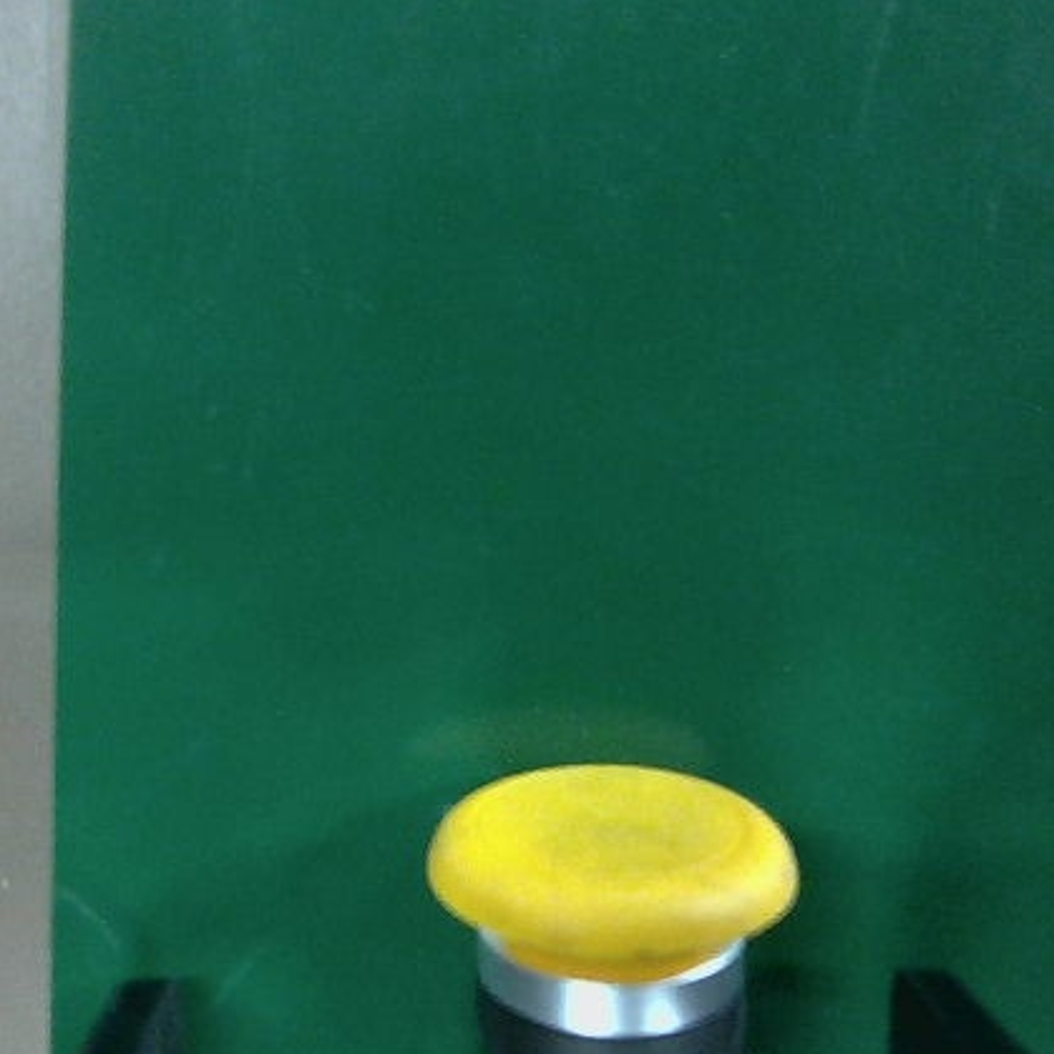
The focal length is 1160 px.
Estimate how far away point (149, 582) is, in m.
0.133
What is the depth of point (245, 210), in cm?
12.8
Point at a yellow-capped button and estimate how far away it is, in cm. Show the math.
Location: (607, 871)
Endpoints: (428, 874), (796, 874)
Apparent size = 796 - 428 = 368 px
Physical size ≈ 3.9 cm
Depth = focal length × physical size / apparent size = 1160 × 3.9 / 368 = 12.3 cm
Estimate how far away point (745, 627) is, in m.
0.135
